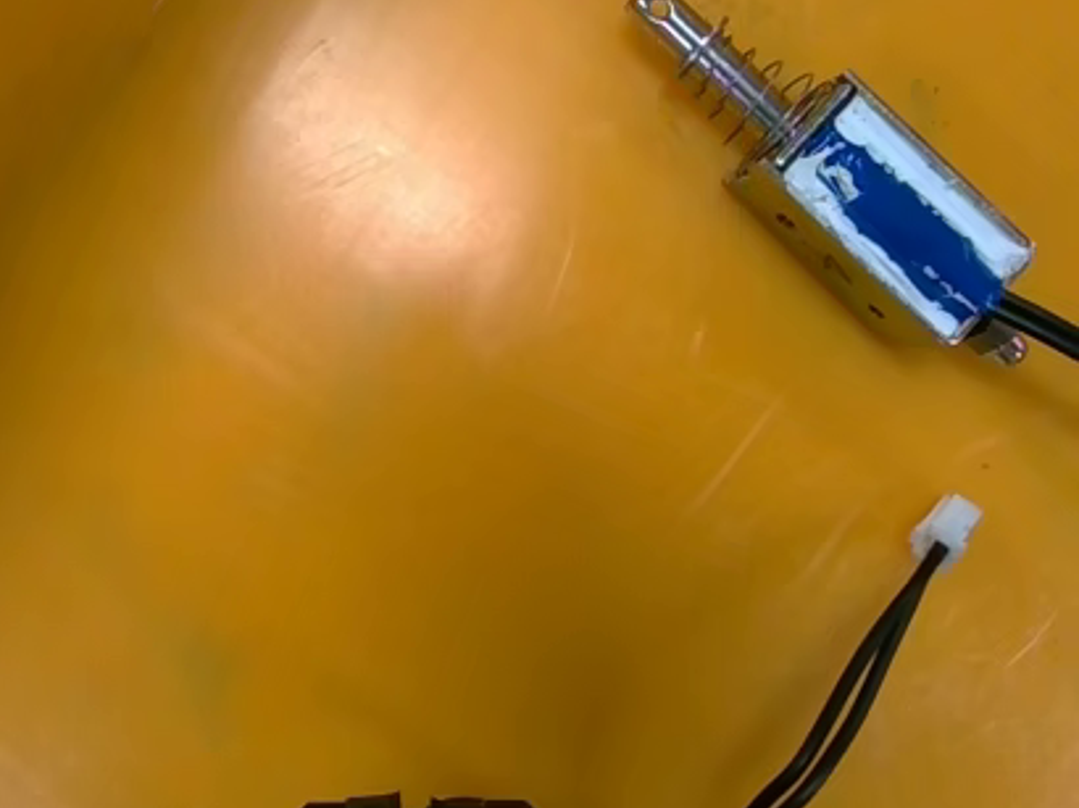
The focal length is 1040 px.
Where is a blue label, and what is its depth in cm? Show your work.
Pixel: (882, 211)
Endpoints: (813, 136), (988, 311)
Size in the image = √((988 - 813)² + (311 - 136)²) = 247 px
Physical size ≈ 2.7 cm
Distance = focal length · physical size / size in the image = 1040 · 2.7 / 247 = 11.4 cm
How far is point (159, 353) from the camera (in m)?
0.128
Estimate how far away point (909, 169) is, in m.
0.113
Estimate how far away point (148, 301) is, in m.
0.128
